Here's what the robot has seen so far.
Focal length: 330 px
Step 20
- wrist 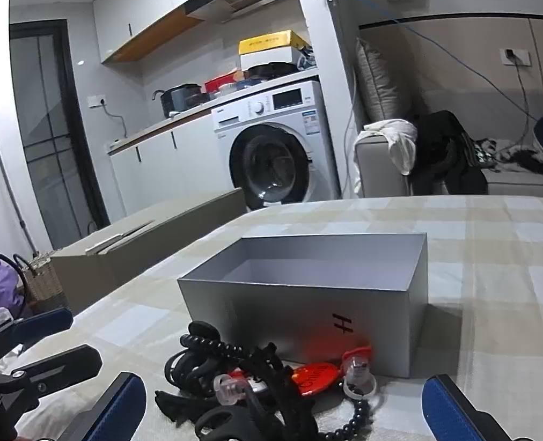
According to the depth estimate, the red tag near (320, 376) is 0.19 m from the camera.
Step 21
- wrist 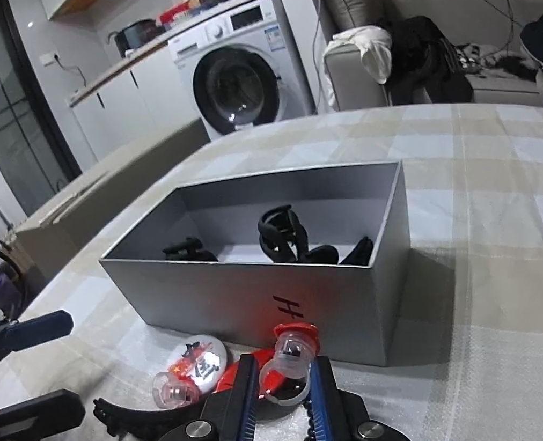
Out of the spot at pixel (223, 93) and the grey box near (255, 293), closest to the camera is the grey box near (255, 293).
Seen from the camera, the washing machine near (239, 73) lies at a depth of 1.45 m.
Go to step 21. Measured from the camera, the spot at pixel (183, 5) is 1.71 m away.
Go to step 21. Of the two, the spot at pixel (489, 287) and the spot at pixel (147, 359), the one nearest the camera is the spot at pixel (489, 287).
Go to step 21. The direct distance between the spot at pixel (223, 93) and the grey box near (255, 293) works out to 1.56 m.
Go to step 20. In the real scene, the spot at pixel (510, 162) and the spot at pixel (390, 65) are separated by 0.71 m, point to point.
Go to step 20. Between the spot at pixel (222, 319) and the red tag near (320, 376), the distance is 0.09 m.
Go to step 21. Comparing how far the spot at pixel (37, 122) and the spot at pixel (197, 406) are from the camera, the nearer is the spot at pixel (197, 406).
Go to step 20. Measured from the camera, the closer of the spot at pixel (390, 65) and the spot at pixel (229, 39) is the spot at pixel (390, 65).
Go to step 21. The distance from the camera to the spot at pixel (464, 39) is 1.19 m.
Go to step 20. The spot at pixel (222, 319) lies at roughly 0.25 m from the camera.
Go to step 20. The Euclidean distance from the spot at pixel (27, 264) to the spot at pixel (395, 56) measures 2.06 m.
